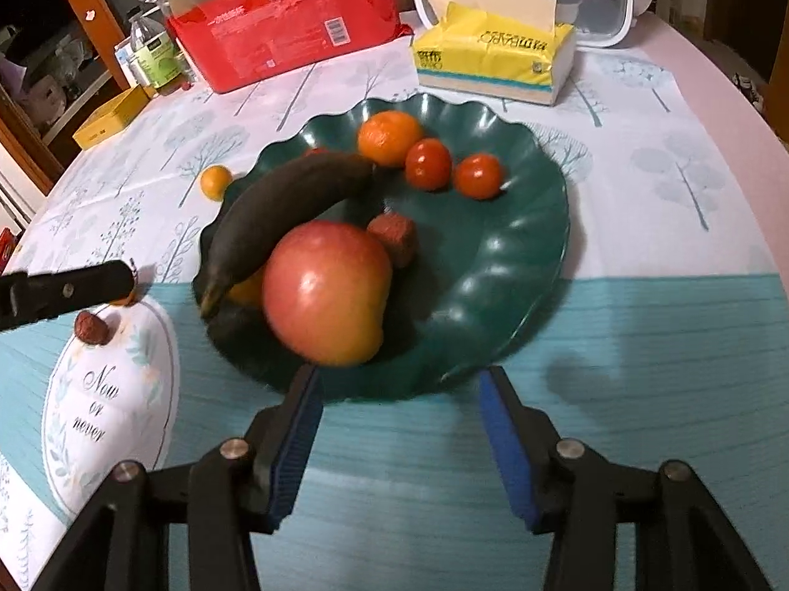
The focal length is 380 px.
Input: Width across the tomato at (428, 160), please.
Output: About 29 mm across.
Input: Range to the tomato at (428, 160)?
Output: The tomato at (428, 160) sits about 231 mm away.
Input: Which of the apple or the tissue box at (477, 52) is the shorter distance from the camera?
Output: I'd say the apple.
